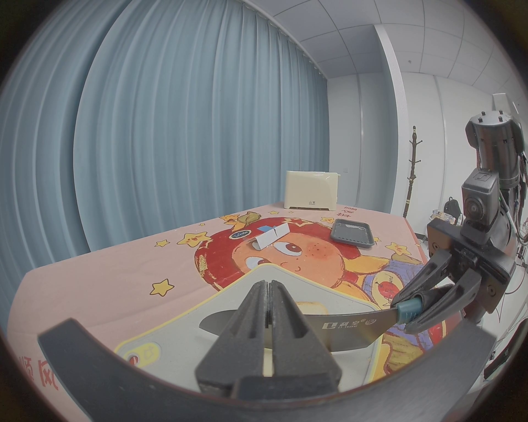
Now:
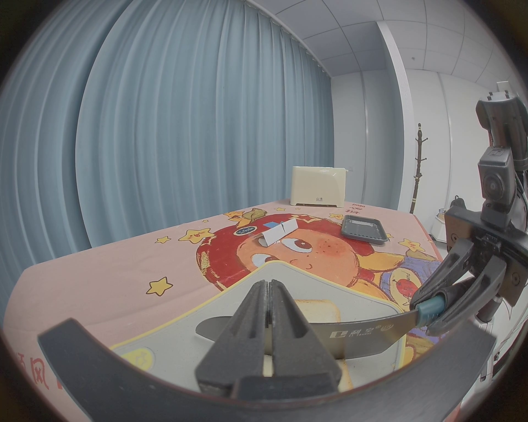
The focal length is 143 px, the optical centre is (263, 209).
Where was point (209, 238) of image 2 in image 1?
[206, 242]
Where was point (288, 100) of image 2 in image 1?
[284, 102]
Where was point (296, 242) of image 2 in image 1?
[287, 246]
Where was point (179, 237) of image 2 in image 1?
[178, 241]
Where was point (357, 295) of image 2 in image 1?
[340, 296]
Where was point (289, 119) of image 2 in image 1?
[284, 122]
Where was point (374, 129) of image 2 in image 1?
[369, 131]
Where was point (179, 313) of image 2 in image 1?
[181, 311]
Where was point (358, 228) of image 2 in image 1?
[347, 232]
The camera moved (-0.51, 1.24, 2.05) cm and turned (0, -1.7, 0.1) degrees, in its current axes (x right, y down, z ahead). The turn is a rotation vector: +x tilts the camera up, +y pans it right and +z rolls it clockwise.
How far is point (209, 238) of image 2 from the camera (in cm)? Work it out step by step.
In image 1: (206, 242)
Lens distortion: small
Without the rotation = (206, 242) rotated by (0, 1.7, -0.1) degrees = (211, 242)
Parallax in y = 242 - 238 = 4 px, too small to triangulate
Depth ~ 30.1 cm
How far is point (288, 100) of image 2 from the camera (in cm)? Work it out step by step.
In image 1: (284, 102)
Lens distortion: too large to triangulate
Depth ~ 132.6 cm
